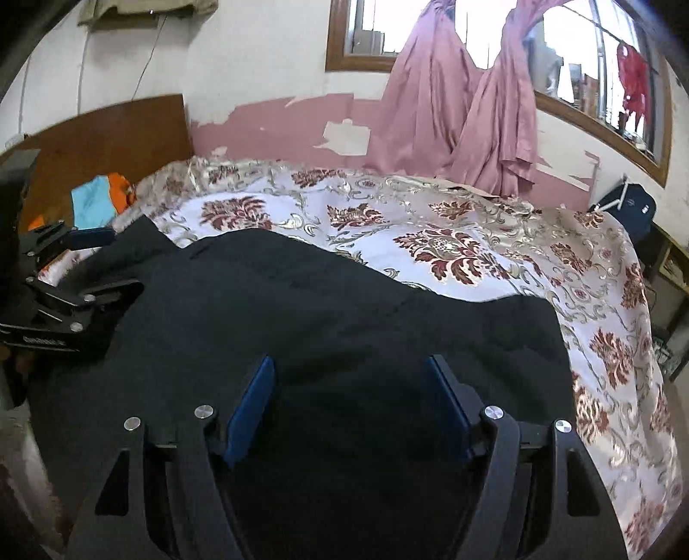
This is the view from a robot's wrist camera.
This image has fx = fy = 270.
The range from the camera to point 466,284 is 338 millimeters.
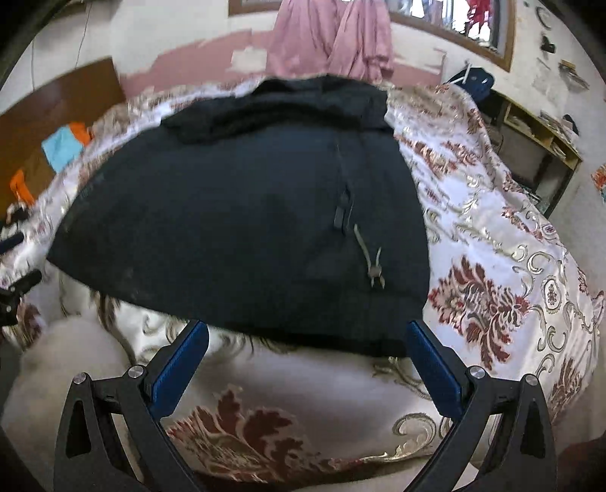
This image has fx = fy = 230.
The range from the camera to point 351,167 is 268 millimeters.
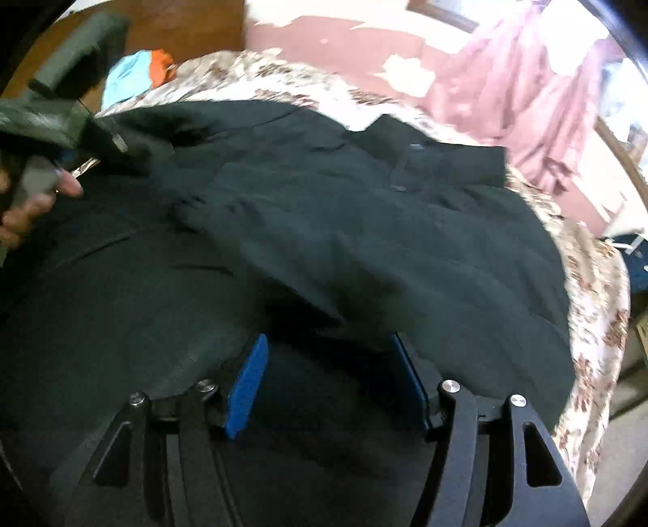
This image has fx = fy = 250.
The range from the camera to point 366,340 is 117 millimeters.
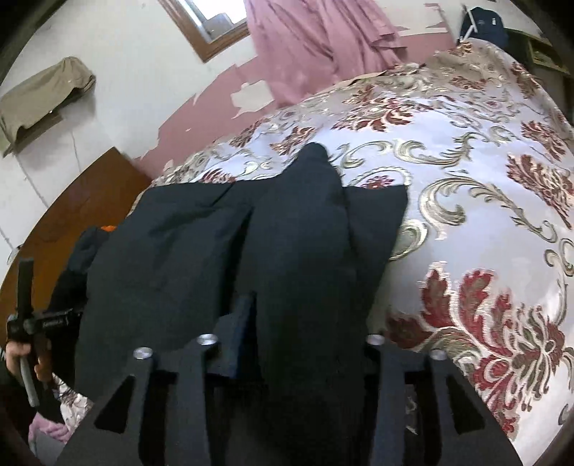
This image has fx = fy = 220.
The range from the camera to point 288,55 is 754 millimeters.
